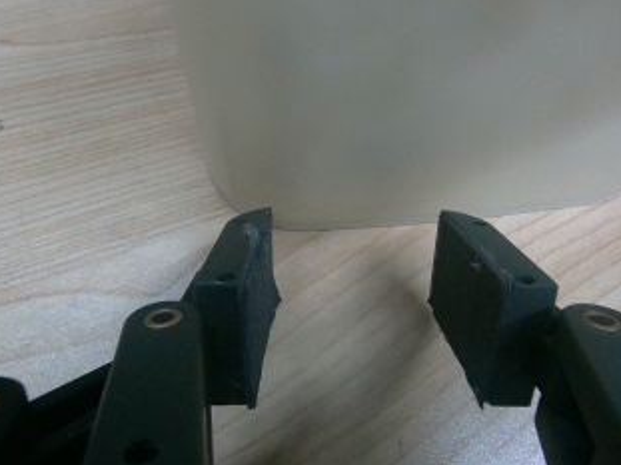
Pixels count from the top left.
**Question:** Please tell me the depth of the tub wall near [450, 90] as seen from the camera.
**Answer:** Approx. 8.2 centimetres.

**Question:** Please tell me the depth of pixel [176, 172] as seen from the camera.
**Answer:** Approx. 12.8 centimetres.

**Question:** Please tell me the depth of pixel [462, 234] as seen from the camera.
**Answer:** Approx. 8.4 centimetres.

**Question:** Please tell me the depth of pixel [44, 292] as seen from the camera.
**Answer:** Approx. 10.7 centimetres.

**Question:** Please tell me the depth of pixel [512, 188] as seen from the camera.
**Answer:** Approx. 10.5 centimetres.

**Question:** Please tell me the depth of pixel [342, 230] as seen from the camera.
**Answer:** Approx. 12.2 centimetres.

